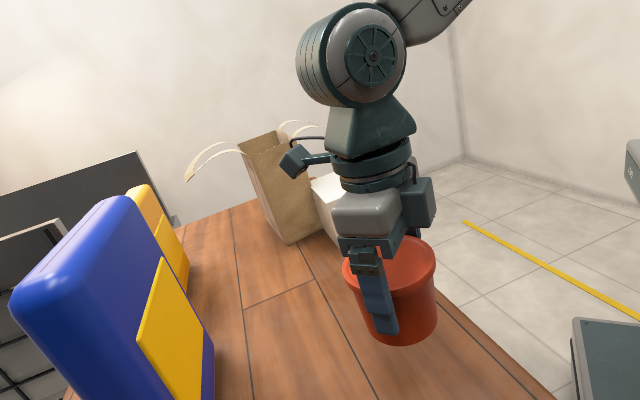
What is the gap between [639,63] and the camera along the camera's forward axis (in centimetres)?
149.7

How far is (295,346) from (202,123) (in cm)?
201.4

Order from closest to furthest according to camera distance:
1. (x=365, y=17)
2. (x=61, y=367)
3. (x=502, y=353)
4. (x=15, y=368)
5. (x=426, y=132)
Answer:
(x=365, y=17), (x=61, y=367), (x=502, y=353), (x=15, y=368), (x=426, y=132)

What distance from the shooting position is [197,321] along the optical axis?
473mm

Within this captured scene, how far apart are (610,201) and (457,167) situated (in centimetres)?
107.2

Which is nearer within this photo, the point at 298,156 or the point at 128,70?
the point at 298,156

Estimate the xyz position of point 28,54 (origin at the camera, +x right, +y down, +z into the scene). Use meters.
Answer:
(-1.598, -0.797, 1.866)

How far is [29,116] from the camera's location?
76.91 inches

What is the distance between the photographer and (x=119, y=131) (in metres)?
2.106

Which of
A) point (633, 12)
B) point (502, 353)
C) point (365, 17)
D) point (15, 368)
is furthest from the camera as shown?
point (633, 12)

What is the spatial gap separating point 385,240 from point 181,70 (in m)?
2.207

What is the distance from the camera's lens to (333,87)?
9.47 inches

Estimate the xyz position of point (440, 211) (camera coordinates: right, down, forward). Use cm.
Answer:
(78.9, 7.5, 223.1)

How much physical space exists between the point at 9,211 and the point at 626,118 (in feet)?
9.986

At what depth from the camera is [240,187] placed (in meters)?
2.431

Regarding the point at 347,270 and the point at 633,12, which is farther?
the point at 633,12

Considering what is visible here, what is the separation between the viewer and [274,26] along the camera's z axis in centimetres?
217.1

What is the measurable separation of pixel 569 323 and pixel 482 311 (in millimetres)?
294

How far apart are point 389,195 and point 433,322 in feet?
0.526

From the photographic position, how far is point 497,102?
2348 mm

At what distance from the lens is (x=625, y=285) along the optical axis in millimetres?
1342

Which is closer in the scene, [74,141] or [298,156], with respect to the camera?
[298,156]

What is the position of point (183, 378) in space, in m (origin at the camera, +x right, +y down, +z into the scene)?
(-0.142, 0.186, 0.355)
